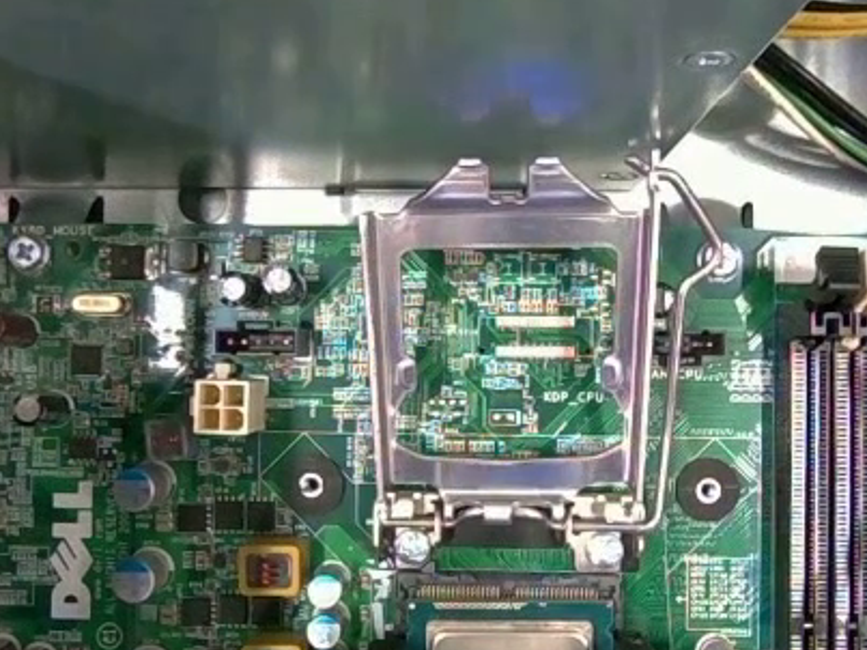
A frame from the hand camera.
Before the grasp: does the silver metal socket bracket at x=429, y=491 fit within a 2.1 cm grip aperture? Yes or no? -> no
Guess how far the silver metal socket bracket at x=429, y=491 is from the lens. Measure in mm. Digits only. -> 157
